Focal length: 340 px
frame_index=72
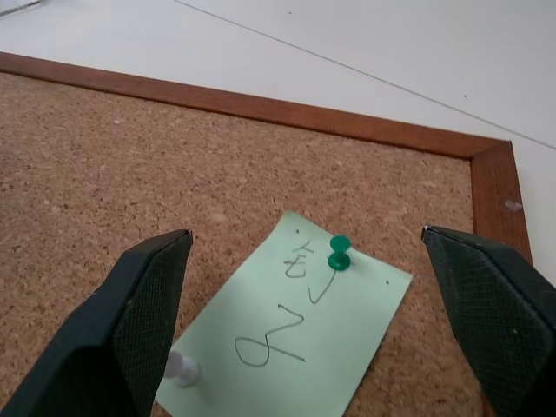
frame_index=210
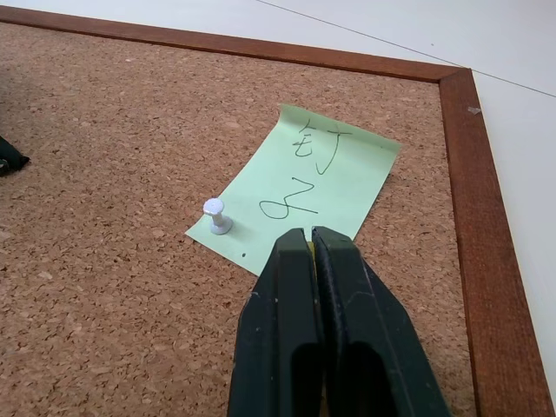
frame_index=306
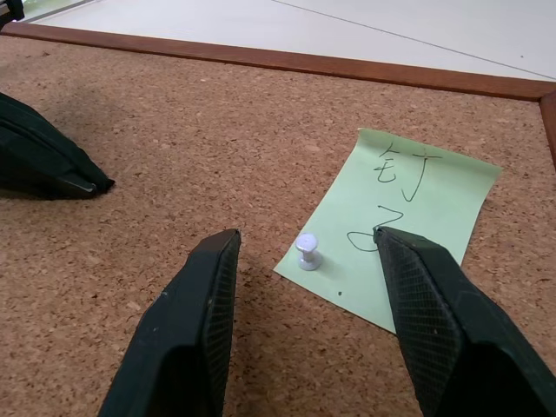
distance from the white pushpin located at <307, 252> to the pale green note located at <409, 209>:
4.7 centimeters
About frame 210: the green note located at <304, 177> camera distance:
13.5 centimeters
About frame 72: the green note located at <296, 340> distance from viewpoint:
10.3 centimeters
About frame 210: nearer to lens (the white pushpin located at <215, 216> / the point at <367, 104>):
the white pushpin located at <215, 216>
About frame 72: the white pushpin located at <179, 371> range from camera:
9.3 centimeters
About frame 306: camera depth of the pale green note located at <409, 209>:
12.3 centimeters
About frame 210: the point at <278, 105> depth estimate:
16.7 centimeters
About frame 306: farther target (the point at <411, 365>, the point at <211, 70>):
the point at <211, 70>
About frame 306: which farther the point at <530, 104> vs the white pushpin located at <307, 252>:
the point at <530, 104>
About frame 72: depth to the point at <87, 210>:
13.7 centimeters
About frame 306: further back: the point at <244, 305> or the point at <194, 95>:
the point at <194, 95>
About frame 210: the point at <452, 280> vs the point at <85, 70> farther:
the point at <85, 70>
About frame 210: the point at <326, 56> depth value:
19.5 centimeters
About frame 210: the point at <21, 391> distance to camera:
8.6 centimeters
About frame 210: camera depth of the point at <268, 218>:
12.3 centimeters
